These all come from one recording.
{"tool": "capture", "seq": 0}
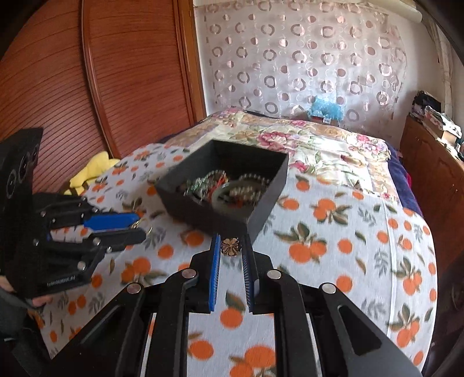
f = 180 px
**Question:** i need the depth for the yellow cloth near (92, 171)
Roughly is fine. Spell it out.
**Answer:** fifty-three centimetres

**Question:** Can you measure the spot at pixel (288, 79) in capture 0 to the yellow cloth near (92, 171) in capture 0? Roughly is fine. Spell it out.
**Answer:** one hundred ninety-two centimetres

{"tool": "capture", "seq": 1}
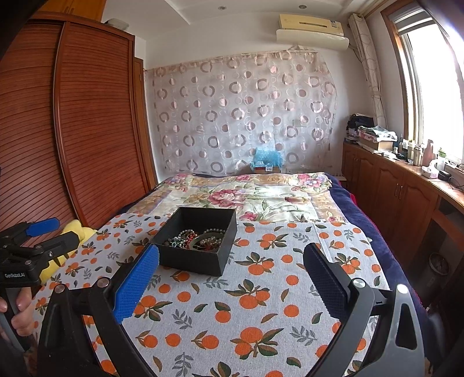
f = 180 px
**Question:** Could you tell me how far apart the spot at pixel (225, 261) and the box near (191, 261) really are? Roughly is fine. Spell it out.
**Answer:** six centimetres

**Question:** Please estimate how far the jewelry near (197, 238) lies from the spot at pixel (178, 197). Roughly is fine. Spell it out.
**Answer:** ninety-nine centimetres

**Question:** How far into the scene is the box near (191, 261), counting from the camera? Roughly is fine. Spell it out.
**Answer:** twenty-seven centimetres

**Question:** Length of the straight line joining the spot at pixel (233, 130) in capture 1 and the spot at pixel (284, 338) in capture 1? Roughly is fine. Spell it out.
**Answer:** two hundred ten centimetres

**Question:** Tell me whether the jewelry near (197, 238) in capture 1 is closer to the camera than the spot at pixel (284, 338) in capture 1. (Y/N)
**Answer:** N

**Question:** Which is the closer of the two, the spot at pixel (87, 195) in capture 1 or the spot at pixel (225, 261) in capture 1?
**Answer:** the spot at pixel (225, 261) in capture 1

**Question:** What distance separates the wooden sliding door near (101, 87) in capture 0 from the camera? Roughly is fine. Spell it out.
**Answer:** fifty-nine centimetres

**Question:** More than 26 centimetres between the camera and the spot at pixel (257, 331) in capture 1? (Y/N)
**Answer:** N

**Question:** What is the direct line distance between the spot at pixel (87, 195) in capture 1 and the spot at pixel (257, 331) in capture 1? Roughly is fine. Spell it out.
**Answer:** one hundred eight centimetres

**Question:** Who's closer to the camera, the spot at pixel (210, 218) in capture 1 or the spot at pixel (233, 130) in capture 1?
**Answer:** the spot at pixel (210, 218) in capture 1

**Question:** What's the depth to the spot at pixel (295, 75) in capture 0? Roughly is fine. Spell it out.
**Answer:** one hundred forty-nine centimetres

